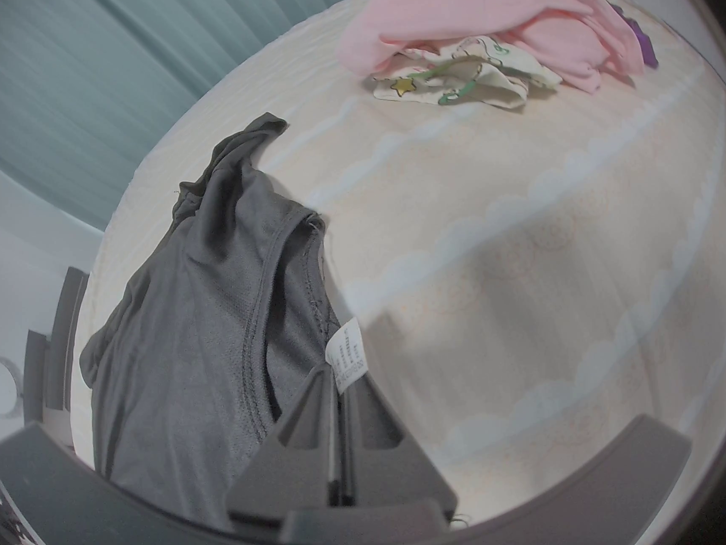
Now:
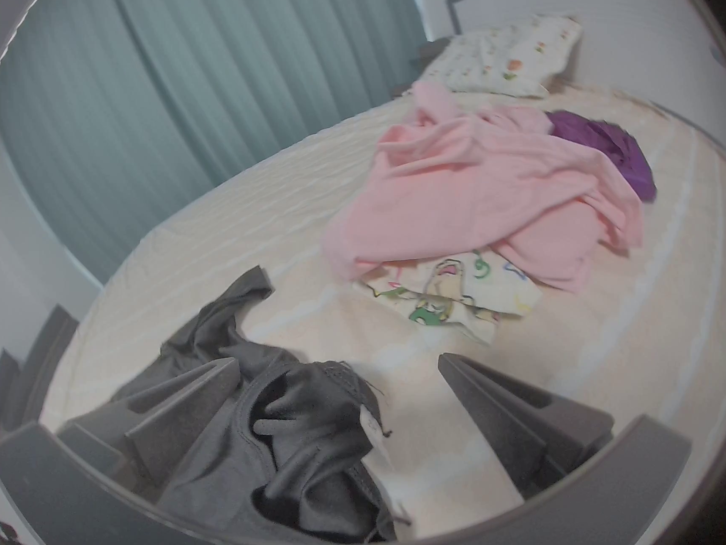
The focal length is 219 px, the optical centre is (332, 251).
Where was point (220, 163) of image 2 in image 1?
[201, 76]
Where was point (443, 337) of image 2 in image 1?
[475, 109]
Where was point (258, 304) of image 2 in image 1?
[274, 140]
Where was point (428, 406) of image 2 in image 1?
[478, 158]
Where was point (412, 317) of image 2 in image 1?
[440, 102]
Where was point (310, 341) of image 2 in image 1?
[339, 142]
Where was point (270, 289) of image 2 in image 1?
[285, 124]
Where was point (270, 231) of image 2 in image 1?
[273, 93]
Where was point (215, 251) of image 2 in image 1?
[216, 132]
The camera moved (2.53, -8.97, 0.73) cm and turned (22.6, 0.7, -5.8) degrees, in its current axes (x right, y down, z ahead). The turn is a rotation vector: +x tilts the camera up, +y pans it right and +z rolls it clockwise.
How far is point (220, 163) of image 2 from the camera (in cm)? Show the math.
In image 1: (201, 76)
Lens distortion: too large to triangulate
Depth ≈ 123.9 cm
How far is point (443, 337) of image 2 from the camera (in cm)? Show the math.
In image 1: (475, 109)
Lens distortion: too large to triangulate
Depth ≈ 13.1 cm
